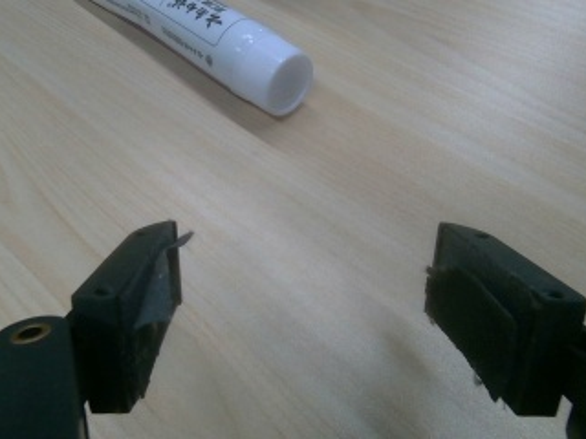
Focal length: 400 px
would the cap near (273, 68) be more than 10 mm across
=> Yes.
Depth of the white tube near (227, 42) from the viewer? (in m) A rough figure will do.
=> Roughly 0.16 m.
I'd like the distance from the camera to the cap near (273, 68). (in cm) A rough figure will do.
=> Roughly 15 cm.
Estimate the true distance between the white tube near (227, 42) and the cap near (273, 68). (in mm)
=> Roughly 24 mm.
